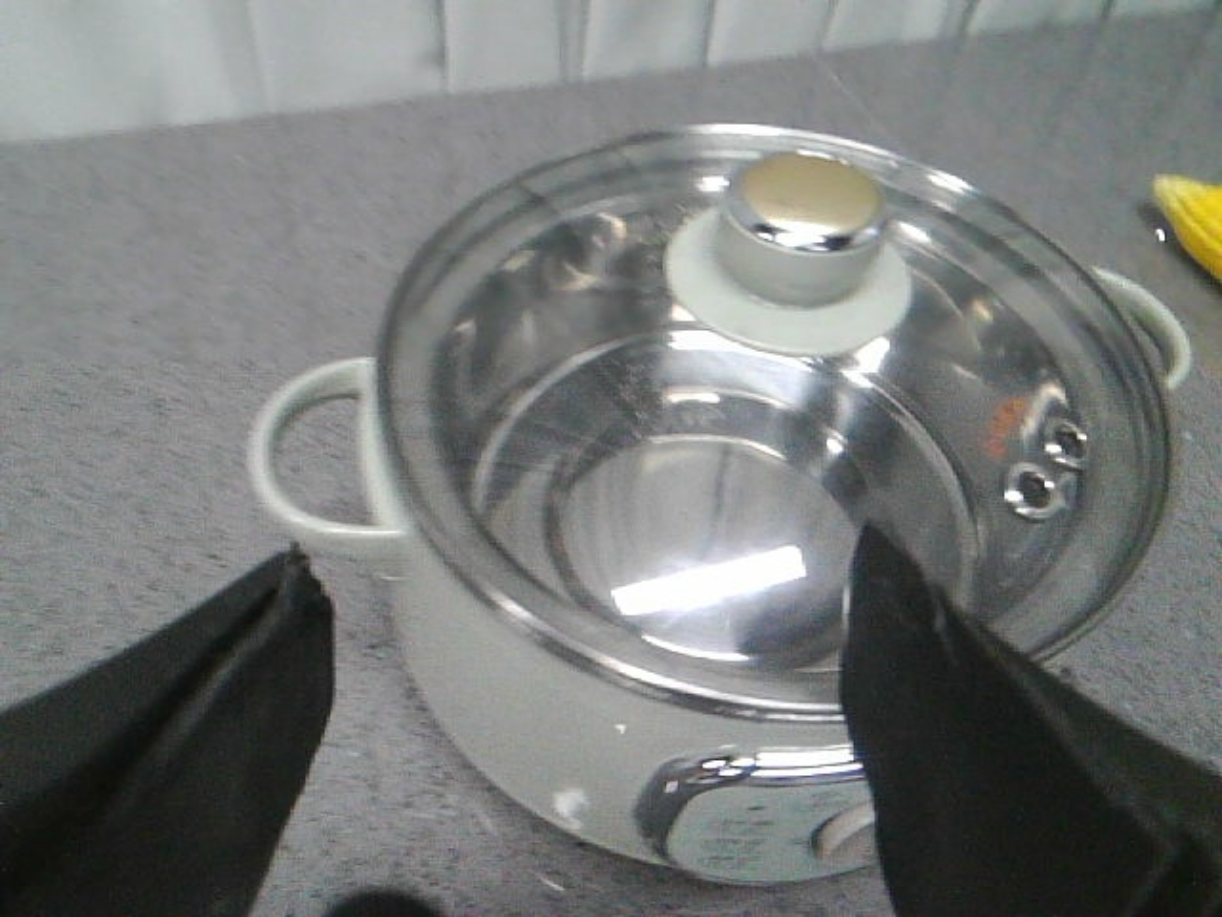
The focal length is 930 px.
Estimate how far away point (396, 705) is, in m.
0.35
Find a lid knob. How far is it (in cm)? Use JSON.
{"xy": [799, 230], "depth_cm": 24.2}
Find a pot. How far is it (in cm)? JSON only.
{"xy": [701, 297], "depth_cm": 26.1}
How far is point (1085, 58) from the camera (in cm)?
71.7
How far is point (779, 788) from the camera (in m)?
0.23
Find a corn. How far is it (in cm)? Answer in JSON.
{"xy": [1190, 201], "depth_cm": 54.1}
